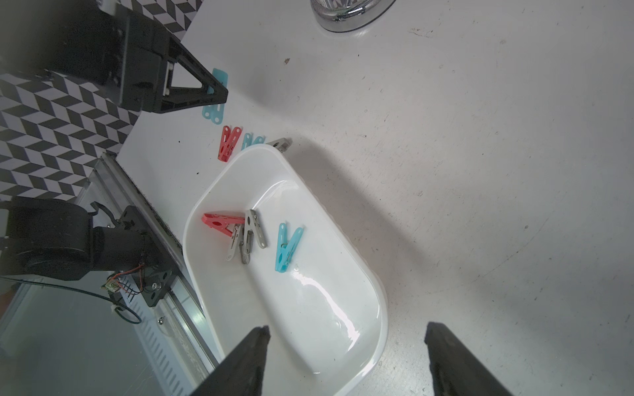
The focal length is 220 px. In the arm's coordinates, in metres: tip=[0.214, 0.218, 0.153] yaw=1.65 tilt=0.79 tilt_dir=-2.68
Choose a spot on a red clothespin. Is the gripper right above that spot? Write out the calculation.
Red clothespin: at (219, 221)
Going straight down, the gripper lands at: (383, 294)
Gap right in the picture ~ -0.205 m
Gap up in the picture ~ 0.077 m
Picture right, in the arm's axes = (cos(yaw), sin(yaw)) = (cos(1.65), sin(1.65)) = (-0.079, 0.997)
Picture up, in the arm's axes = (-sin(yaw), cos(yaw)) = (-0.997, -0.079)
Move = gap right * picture right + gap up * picture up = -0.205 * (-0.079, 0.997) + 0.077 * (-0.997, -0.079) = (-0.061, -0.210) m
Goal = tip + move = (0.214, 0.218) + (-0.061, -0.210) = (0.153, 0.008) m
Distance to move = sqrt((-0.061)**2 + (-0.210)**2) = 0.219 m
Lined up (within 0.02 m)? 0.219 >= 0.02, so no
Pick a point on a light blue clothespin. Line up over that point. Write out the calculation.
Light blue clothespin: at (285, 248)
Going straight down, the gripper lands at: (383, 294)
Gap right in the picture ~ -0.116 m
Gap up in the picture ~ 0.045 m
Picture right, in the arm's axes = (cos(yaw), sin(yaw)) = (cos(1.65), sin(1.65)) = (-0.079, 0.997)
Picture up, in the arm's axes = (-sin(yaw), cos(yaw)) = (-0.997, -0.079)
Move = gap right * picture right + gap up * picture up = -0.116 * (-0.079, 0.997) + 0.045 * (-0.997, -0.079) = (-0.036, -0.119) m
Goal = tip + move = (0.214, 0.218) + (-0.036, -0.119) = (0.178, 0.099) m
Distance to move = sqrt((-0.036)**2 + (-0.119)**2) = 0.124 m
Lined up already (within 0.02 m)? 0.124 >= 0.02, so no
